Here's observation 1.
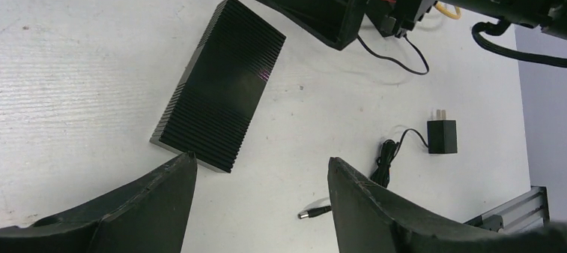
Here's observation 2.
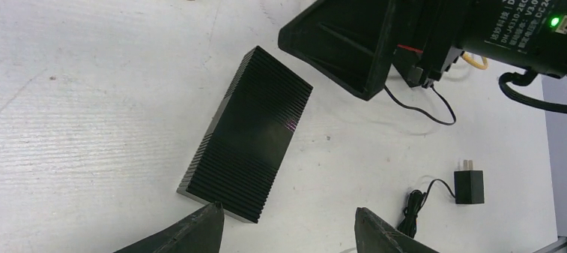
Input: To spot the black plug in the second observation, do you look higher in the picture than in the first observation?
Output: no
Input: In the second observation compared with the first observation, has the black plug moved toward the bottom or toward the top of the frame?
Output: toward the bottom
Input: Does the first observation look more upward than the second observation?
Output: no
